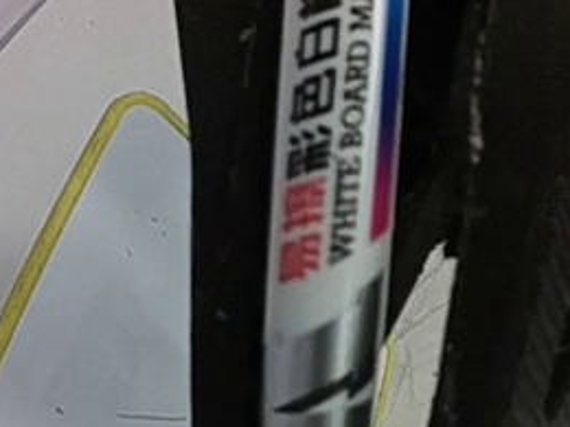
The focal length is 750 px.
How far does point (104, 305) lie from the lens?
10.47 inches

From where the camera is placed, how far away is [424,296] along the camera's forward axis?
0.475 m

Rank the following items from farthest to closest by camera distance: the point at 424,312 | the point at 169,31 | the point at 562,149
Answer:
the point at 169,31 > the point at 424,312 > the point at 562,149

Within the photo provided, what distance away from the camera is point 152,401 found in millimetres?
272

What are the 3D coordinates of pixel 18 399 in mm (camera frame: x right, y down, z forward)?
(-88, 59, 229)

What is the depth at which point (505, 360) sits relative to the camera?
5.4 centimetres

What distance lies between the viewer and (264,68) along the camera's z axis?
7.2cm

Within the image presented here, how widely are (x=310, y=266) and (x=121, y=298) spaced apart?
0.222 m

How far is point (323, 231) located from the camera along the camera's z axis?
60 millimetres

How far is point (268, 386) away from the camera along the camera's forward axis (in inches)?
2.47

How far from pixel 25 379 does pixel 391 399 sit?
0.244 m

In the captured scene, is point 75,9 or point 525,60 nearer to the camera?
point 525,60

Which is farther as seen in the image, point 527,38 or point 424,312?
point 424,312

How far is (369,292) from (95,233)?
22.2 cm

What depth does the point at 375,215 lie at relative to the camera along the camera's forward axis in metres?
0.062

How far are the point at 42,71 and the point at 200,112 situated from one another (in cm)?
63.2

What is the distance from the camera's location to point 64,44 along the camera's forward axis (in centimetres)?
68.1

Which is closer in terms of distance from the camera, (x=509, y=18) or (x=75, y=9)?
(x=509, y=18)

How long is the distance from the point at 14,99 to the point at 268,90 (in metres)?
0.618

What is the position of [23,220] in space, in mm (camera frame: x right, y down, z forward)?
(-196, 2, 537)

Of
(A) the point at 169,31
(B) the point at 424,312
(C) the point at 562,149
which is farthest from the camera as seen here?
(A) the point at 169,31

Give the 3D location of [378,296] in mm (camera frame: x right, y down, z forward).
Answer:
(8, 7, 62)

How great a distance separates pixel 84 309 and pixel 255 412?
202mm
